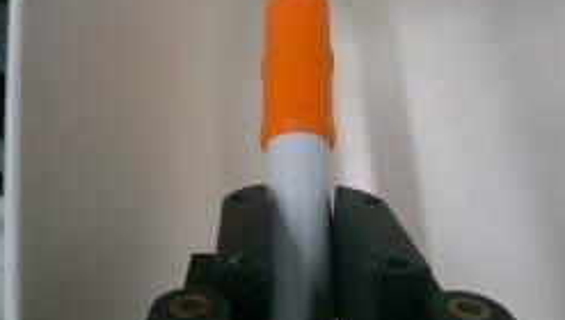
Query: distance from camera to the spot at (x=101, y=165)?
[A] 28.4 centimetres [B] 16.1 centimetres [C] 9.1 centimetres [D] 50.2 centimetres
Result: C
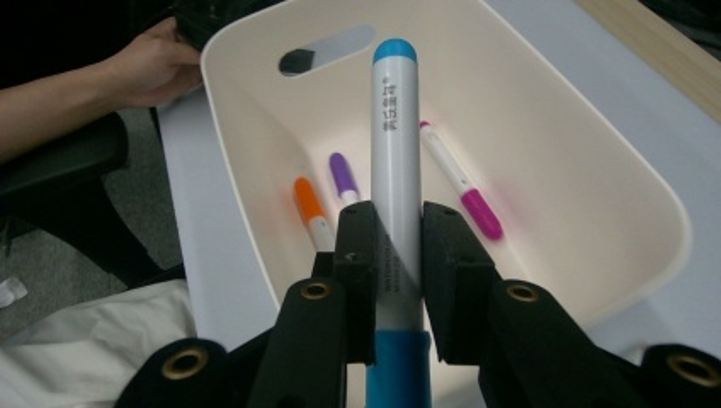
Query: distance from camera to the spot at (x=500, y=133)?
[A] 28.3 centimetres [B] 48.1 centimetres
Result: A
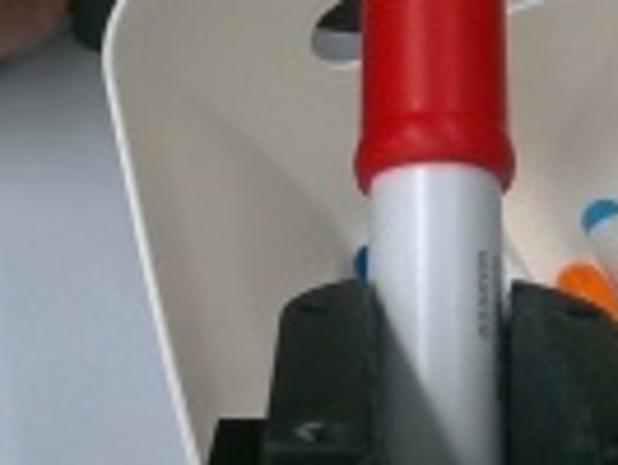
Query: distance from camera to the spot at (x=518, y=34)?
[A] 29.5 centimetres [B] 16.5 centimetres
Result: A
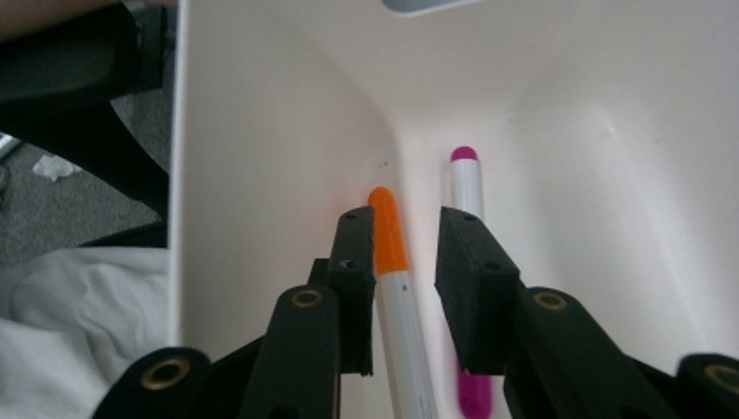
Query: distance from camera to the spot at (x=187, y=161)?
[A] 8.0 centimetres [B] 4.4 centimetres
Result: A
